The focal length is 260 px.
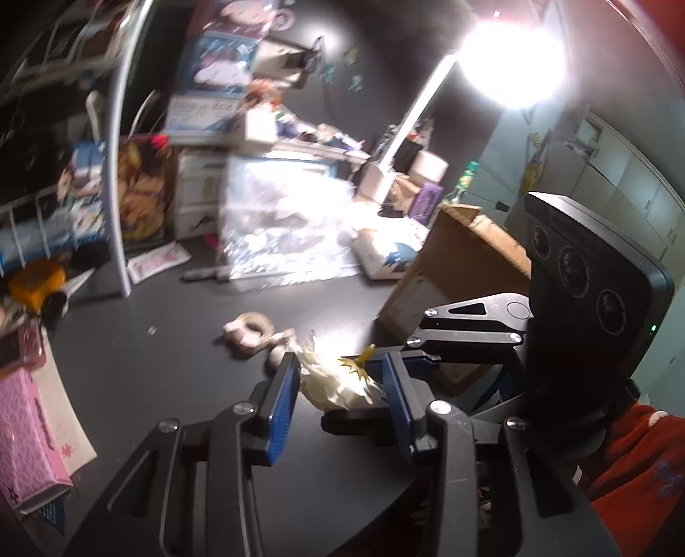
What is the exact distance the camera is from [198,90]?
214 millimetres

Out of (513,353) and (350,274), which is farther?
(350,274)

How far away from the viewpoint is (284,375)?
0.099 meters

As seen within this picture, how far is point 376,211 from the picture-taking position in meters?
0.580

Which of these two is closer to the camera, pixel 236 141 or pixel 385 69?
pixel 236 141

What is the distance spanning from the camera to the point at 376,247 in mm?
411

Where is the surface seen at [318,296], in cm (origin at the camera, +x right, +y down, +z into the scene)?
(-3.0, 0.9, 34.9)

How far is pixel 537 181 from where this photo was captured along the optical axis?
6.190 ft

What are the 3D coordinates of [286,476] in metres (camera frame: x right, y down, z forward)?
(-0.045, 0.151, 0.171)

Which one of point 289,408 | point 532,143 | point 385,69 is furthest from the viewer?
point 532,143

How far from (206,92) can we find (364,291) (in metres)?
0.361

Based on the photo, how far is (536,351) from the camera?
0.112 metres

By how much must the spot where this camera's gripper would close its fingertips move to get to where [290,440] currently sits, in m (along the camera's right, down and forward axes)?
(-0.044, 0.095, 0.067)

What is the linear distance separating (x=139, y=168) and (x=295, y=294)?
0.264m

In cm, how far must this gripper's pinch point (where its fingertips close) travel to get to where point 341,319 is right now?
20.0

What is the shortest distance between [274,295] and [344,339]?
103 mm

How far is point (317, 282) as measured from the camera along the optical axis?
369 mm

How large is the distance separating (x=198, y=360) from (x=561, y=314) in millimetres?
277

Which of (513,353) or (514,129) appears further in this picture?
(514,129)

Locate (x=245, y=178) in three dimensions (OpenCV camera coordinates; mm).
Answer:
(-120, -138, 290)

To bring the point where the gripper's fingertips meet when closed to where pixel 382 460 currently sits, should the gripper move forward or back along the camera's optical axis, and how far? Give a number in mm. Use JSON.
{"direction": "forward", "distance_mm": 77}

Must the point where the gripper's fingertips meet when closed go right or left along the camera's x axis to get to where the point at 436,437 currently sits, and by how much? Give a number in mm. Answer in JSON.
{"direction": "right", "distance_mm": 30}

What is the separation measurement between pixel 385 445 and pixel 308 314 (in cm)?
22.6

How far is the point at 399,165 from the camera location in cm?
65.8

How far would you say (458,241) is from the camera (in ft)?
0.775

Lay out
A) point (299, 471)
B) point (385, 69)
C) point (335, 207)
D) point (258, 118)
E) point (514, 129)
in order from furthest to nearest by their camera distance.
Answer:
point (514, 129) → point (385, 69) → point (335, 207) → point (258, 118) → point (299, 471)

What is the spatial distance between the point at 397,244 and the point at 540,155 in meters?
2.345
